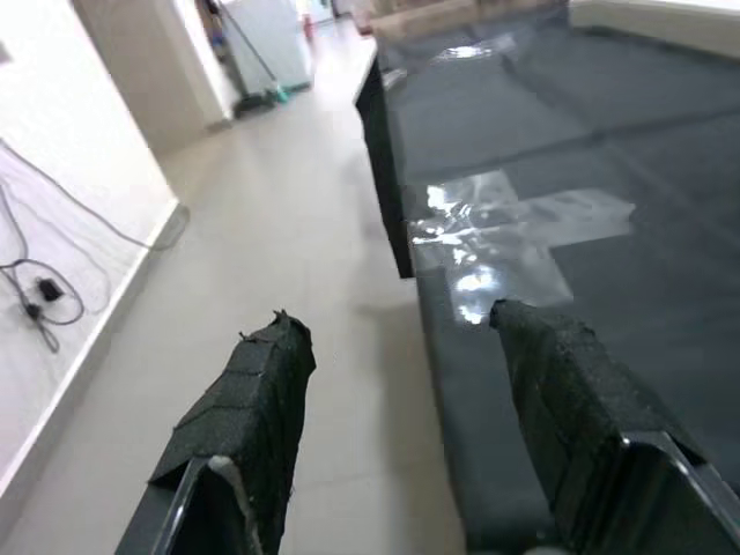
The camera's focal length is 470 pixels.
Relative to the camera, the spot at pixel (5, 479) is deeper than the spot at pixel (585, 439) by 97.8 centimeters.
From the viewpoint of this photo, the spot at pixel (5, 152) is 123.7 centimeters away.
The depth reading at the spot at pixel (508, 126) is 39.3 centimeters.
